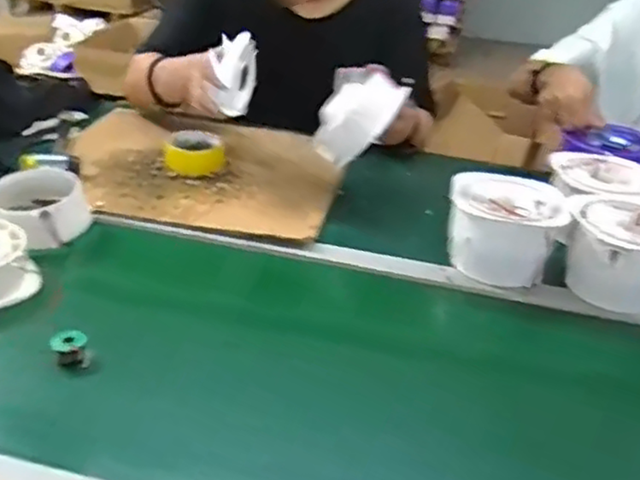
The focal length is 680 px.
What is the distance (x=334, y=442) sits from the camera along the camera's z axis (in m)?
0.907

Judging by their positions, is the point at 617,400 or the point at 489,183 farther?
the point at 489,183

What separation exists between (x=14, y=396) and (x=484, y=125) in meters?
1.477

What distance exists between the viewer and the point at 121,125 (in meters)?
1.228

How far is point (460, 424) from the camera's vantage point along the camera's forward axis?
86.2 centimetres

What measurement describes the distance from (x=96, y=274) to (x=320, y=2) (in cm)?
64.2

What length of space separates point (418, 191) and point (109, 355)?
0.494m

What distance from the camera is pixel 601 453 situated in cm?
75.1

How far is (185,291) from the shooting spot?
932mm

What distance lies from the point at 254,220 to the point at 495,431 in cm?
41.8

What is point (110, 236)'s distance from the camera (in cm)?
88.4

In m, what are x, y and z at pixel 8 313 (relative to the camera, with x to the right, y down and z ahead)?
(-0.353, 0.084, 0.765)

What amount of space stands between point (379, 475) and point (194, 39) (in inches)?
31.53

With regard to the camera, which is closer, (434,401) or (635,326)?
(635,326)

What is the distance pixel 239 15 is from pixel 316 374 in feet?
2.194

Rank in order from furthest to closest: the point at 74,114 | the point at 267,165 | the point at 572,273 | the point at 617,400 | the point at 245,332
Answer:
the point at 74,114 > the point at 267,165 > the point at 245,332 > the point at 572,273 > the point at 617,400

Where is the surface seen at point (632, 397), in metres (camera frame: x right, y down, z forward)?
(0.342, 0.173, 0.752)

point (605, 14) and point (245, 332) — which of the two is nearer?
point (245, 332)

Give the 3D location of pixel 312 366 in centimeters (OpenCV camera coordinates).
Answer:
(-1.1, 17.5, 93.8)

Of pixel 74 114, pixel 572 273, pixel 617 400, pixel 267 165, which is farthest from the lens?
pixel 74 114

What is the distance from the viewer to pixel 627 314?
0.805 m

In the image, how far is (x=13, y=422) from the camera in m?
0.772

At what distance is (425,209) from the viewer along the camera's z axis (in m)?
0.992
